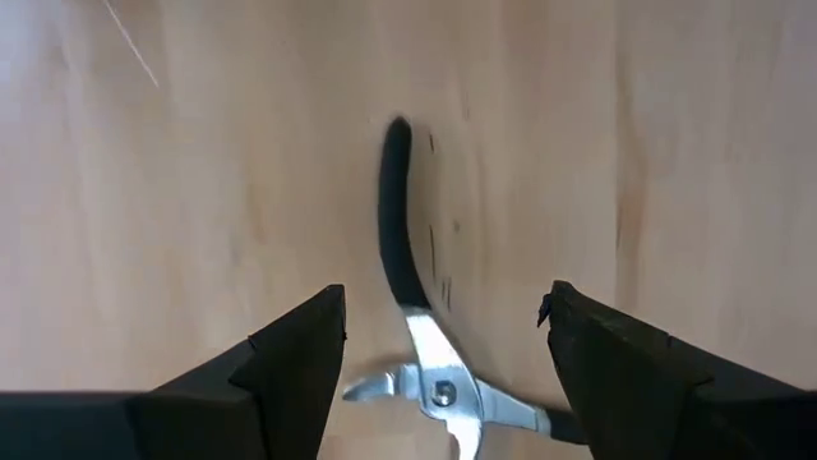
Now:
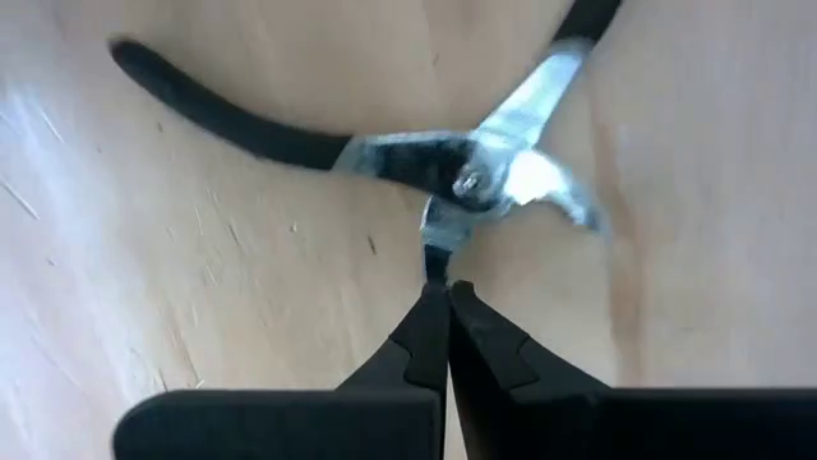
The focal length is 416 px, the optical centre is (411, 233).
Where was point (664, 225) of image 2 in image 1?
[666, 159]
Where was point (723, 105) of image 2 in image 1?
[718, 69]
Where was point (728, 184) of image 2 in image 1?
[717, 132]
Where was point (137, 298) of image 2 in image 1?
[228, 167]
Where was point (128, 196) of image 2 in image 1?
[240, 78]
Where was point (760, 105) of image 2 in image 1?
[745, 73]
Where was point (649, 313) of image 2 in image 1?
[648, 232]
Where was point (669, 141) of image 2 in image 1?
[676, 92]
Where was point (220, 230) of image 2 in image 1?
[311, 117]
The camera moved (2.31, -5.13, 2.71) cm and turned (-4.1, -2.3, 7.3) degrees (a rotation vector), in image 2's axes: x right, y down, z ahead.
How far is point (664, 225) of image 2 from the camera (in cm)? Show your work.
In image 1: (666, 159)
Lens distortion: small
With the camera's turn undone = (666, 159) rotated by (4.1, 2.3, -7.3) degrees = (681, 91)
Parallax in y = 91 - 225 = -134 px
Pixels from centre = 91 - 233 = -142 px
Depth = (focal length · move down - pixels from centre · move ahead) / parallax = (416 · (-5.13) - (-142) · 2.71) / (-134) = (-2134.08 - (-384.82)) / (-134) = -1749.26 / (-134) = 13.1 cm
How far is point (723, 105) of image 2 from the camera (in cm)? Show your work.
In image 1: (718, 69)
Lens distortion: small
With the camera's turn undone = (718, 69) rotated by (4.1, 2.3, -7.3) degrees = (729, -14)
Parallax in y = -14 - 105 = -119 px
Pixels from centre = -14 - 233 = -247 px
Depth = (focal length · move down - pixels from centre · move ahead) / parallax = (416 · (-5.13) - (-247) · 2.71) / (-119) = (-2134.08 - (-669.37)) / (-119) = -1464.71 / (-119) = 12.3 cm
